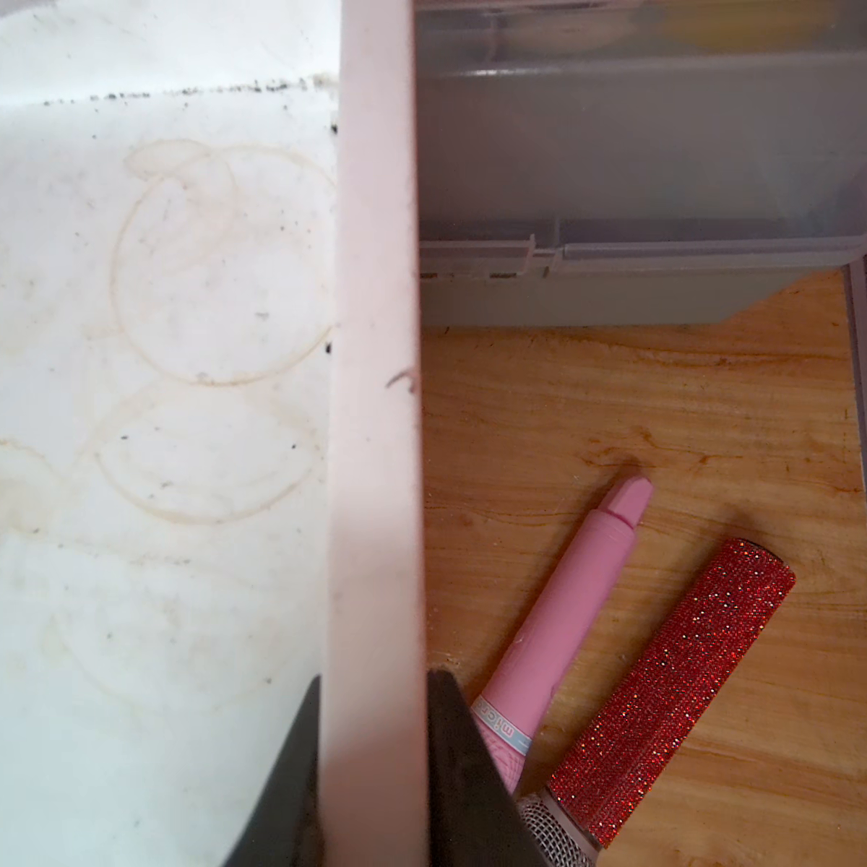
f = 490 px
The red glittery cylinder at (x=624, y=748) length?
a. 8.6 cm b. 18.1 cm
b
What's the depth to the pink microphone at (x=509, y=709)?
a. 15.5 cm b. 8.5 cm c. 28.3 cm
c
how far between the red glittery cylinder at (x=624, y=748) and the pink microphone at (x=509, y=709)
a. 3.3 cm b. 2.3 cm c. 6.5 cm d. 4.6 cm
c
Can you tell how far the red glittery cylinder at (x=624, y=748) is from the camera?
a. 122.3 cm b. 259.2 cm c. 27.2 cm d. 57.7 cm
c
